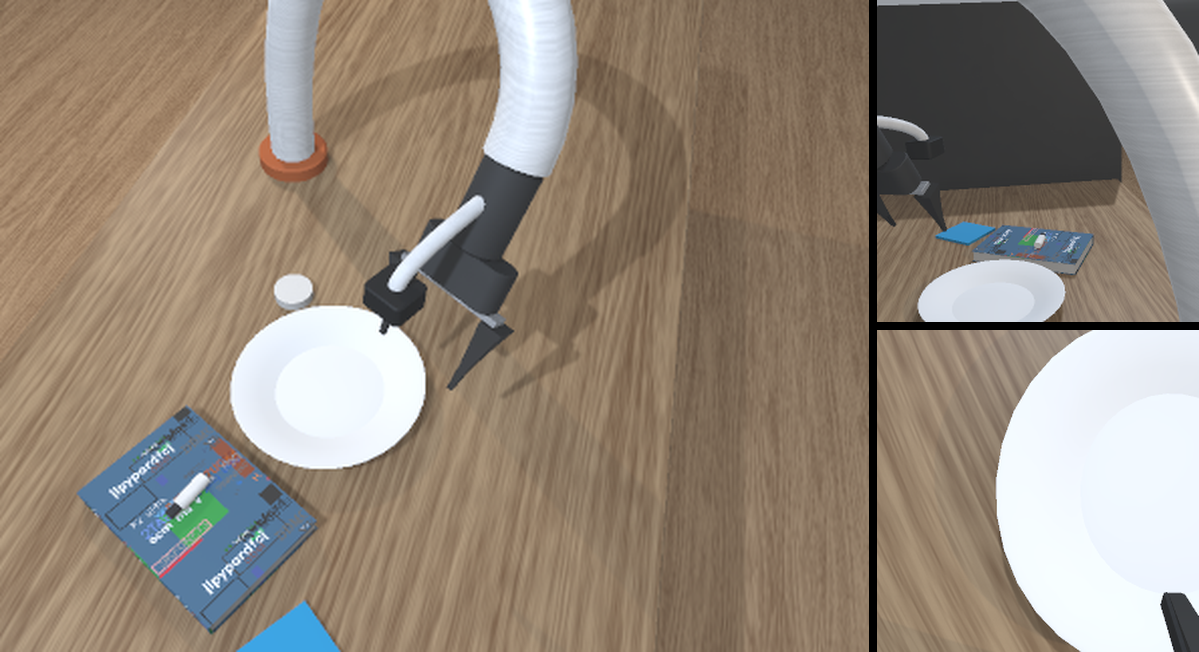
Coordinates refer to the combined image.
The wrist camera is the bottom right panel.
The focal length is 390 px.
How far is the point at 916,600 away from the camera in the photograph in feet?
0.677

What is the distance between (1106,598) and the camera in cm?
19.8

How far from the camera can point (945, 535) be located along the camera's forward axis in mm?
208

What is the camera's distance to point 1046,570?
19.2cm

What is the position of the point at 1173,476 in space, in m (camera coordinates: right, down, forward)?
(0.075, -0.008, 0.206)

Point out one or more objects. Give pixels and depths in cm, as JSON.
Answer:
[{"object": "plate", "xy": [1162, 490], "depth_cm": 20.6}]

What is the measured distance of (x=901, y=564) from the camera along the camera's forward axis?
20.7 centimetres

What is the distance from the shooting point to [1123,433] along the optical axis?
206 mm

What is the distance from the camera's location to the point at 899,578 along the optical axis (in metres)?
0.207

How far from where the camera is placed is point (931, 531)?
0.208 meters
